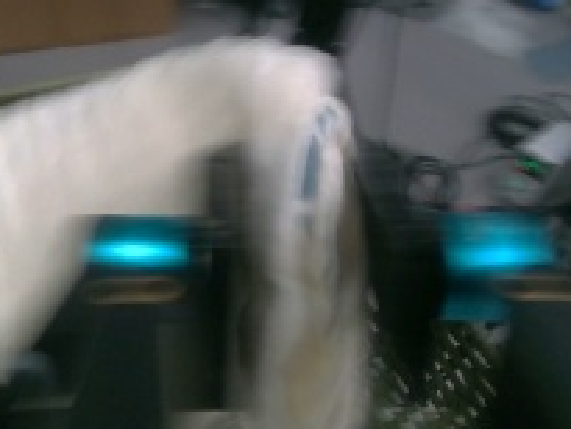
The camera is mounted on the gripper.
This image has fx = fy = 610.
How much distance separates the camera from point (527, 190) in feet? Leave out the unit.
4.9
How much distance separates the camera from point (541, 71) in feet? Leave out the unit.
7.0
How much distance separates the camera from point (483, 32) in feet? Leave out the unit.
7.4
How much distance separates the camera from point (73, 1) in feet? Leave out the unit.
5.4
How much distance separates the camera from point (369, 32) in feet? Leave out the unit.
6.9
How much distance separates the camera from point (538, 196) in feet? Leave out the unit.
4.9
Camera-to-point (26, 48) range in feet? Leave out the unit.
5.4
